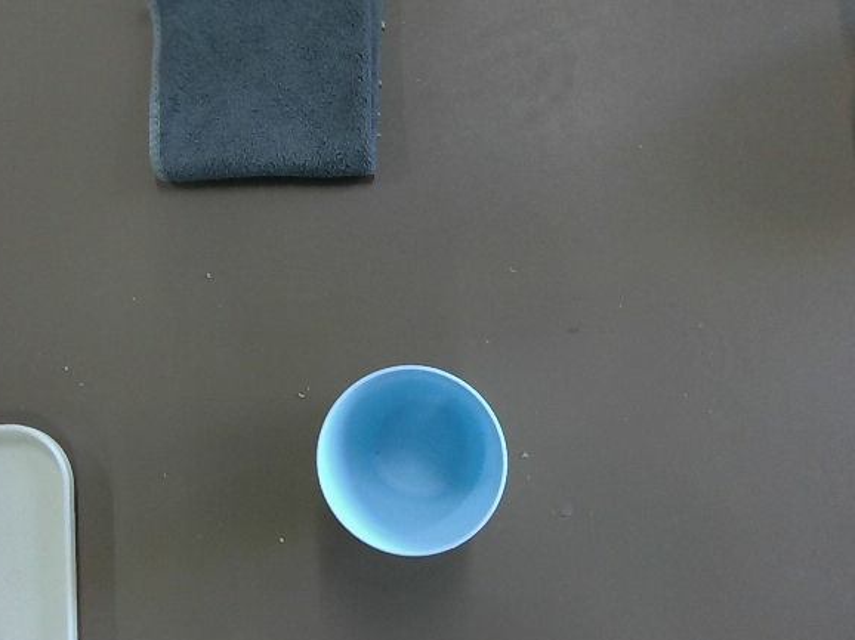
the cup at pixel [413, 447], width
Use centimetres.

roughly 7.7 centimetres

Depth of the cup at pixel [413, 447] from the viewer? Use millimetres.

It's 357 millimetres away.

